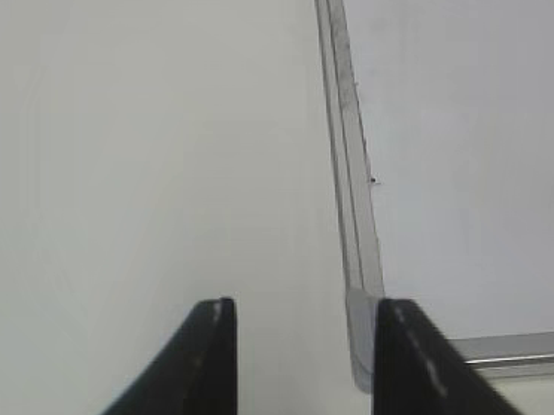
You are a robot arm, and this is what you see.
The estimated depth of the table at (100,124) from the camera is 47.6 centimetres.
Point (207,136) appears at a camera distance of 45.8 centimetres.
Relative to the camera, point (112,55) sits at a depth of 51.2 centimetres.
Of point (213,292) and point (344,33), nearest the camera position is point (213,292).
